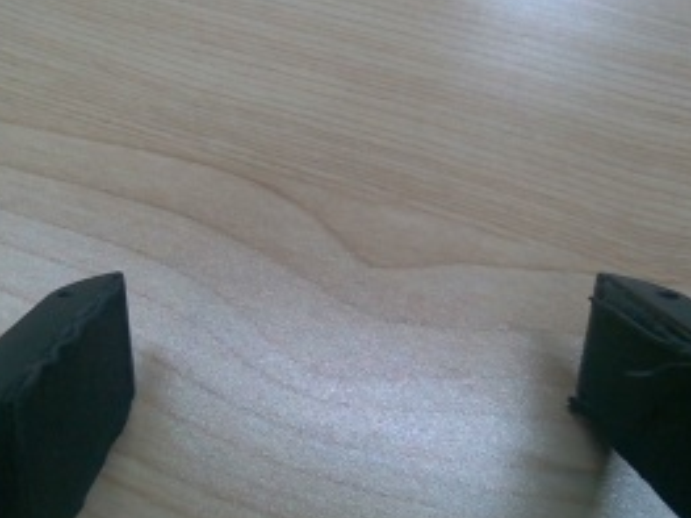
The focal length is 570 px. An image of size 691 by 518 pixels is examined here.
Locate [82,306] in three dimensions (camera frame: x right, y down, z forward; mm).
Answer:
(-36, 6, 75)

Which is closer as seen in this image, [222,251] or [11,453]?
[11,453]

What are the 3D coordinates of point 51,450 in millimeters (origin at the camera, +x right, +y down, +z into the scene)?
(-34, 22, 63)

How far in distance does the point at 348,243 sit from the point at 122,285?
0.049 meters

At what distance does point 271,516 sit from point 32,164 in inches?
3.57

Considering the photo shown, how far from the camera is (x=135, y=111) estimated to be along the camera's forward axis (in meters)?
0.131

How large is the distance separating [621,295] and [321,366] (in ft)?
0.164

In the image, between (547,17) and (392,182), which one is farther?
(547,17)

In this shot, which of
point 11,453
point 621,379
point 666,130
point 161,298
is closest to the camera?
point 11,453

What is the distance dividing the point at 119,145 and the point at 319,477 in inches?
3.29

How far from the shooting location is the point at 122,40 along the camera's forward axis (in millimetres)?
144

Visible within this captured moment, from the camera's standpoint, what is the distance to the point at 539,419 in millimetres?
102

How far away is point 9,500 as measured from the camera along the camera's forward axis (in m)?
0.059

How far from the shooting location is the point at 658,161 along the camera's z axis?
13.3cm

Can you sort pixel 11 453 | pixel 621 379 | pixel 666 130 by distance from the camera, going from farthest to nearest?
1. pixel 666 130
2. pixel 621 379
3. pixel 11 453

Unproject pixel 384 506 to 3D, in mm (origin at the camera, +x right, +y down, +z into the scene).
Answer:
(6, 41, 93)

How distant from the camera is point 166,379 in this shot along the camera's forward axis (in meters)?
0.101

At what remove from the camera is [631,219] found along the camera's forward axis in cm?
12.4

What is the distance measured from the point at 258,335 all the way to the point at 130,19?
0.097m

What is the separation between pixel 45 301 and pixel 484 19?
12.9cm

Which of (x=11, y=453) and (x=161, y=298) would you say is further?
(x=161, y=298)

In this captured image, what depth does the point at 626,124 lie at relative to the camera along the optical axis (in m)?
0.138

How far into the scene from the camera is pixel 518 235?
12.1 centimetres
